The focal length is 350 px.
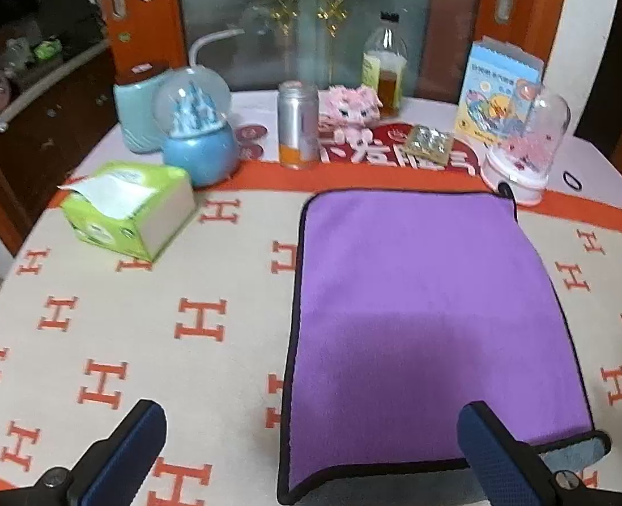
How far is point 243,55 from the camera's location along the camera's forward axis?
671 mm

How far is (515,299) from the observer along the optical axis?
0.32 meters

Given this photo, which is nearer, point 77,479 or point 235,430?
point 77,479

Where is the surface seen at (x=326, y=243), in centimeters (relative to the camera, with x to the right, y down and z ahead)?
(1.6, -1.0, 36.0)

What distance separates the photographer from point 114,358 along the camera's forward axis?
0.888ft

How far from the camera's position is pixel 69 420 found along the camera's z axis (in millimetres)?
226

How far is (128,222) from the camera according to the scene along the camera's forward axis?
30.6cm

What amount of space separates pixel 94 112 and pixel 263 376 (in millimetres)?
1840

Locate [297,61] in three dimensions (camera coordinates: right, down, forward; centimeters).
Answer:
(-2.8, -42.8, 69.3)

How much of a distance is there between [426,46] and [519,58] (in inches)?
10.60

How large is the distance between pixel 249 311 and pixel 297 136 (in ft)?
0.78

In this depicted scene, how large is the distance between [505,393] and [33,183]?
1.58 m

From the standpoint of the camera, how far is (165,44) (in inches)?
23.67

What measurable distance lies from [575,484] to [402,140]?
546mm

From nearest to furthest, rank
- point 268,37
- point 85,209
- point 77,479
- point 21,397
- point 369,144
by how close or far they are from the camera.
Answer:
point 77,479, point 21,397, point 85,209, point 369,144, point 268,37

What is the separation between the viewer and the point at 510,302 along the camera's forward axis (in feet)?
1.03

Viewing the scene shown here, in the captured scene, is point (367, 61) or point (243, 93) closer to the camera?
point (367, 61)

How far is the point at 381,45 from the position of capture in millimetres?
497

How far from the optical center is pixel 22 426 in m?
0.21

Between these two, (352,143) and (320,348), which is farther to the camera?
(352,143)

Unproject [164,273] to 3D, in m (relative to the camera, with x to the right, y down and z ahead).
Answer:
(-0.151, 0.017, 0.339)

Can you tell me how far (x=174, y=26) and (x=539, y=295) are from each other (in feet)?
2.54

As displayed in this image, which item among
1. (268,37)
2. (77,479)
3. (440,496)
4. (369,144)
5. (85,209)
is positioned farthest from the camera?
(268,37)
